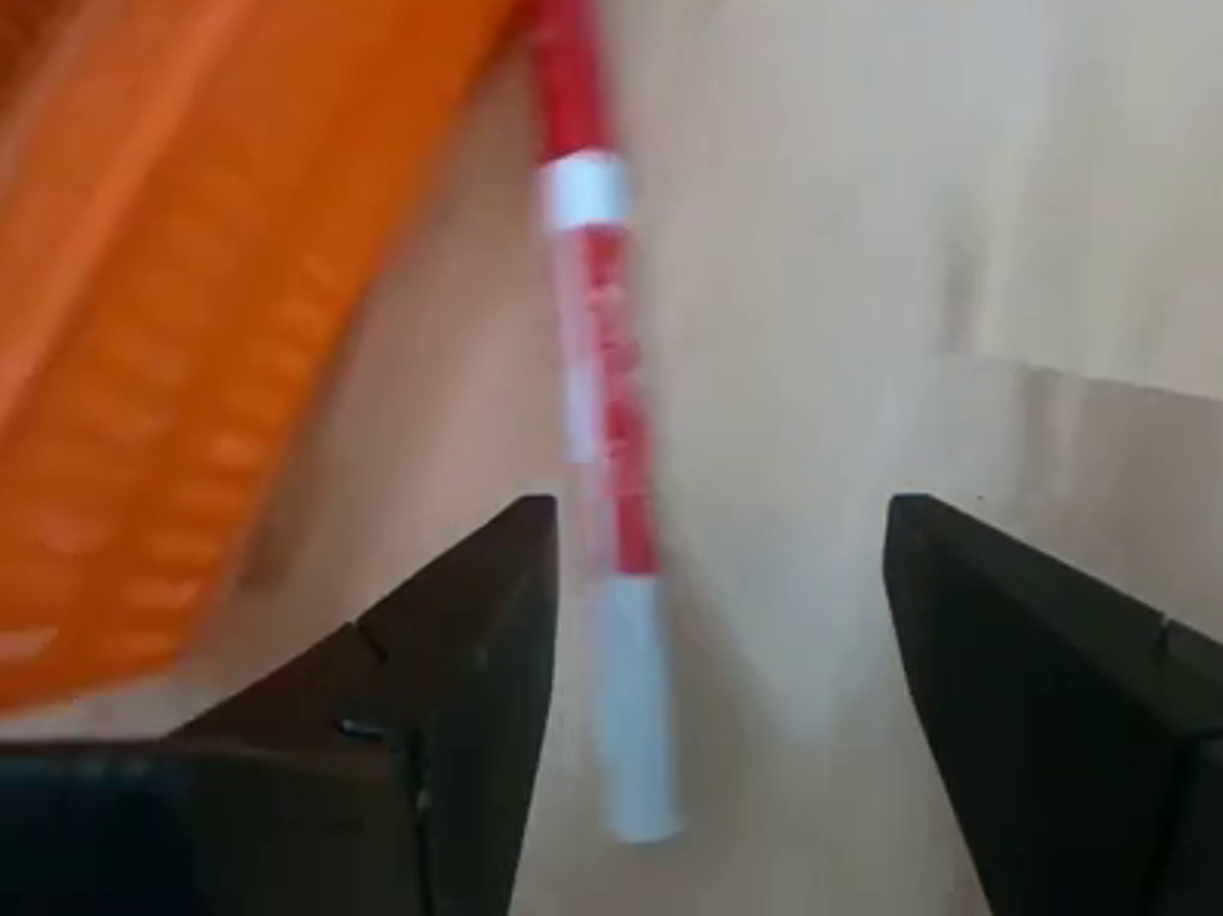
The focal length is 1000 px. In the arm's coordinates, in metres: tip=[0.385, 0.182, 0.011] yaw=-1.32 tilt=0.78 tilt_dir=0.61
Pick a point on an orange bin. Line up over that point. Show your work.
Orange bin: pixel (56, 274)
Spot straight below the gripper: (769, 573)
Offset right in the picture ≈ -0.056 m
Offset up in the picture ≈ 0.023 m
Picture right, in the arm's axes = (cos(yaw), sin(yaw)) = (cos(-1.32), sin(-1.32)) = (0.248, -0.969)
Picture up, in the arm's axes = (-sin(yaw), cos(yaw)) = (0.969, 0.248)
Move = offset right × picture right + offset up × picture up = -0.056 × (0.248, -0.969) + 0.023 × (0.969, 0.248) = (0.008, 0.060) m
New position = tip + move = (0.385, 0.182) + (0.008, 0.060) = (0.393, 0.242) m
Distance to move = √(0.008² + 0.060²) = 0.061 m
Lined up before the move (within 0.02 m)? 0.061 ≥ 0.02, so no
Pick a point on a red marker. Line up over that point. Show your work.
Red marker: pixel (586, 476)
Spot straight below the gripper: (769, 573)
Offset right in the picture ≈ -0.022 m
Offset up in the picture ≈ 0.013 m
Picture right, in the arm's axes = (cos(yaw), sin(yaw)) = (cos(-1.32), sin(-1.32)) = (0.248, -0.969)
Picture up, in the arm's axes = (-sin(yaw), cos(yaw)) = (0.969, 0.248)
Move = offset right × picture right + offset up × picture up = -0.022 × (0.248, -0.969) + 0.013 × (0.969, 0.248) = (0.007, 0.025) m
New position = tip + move = (0.385, 0.182) + (0.007, 0.025) = (0.392, 0.207) m
Distance to move = √(0.007² + 0.025²) = 0.026 m
Lined up before the move (within 0.02 m)? 0.026 ≥ 0.02, so no
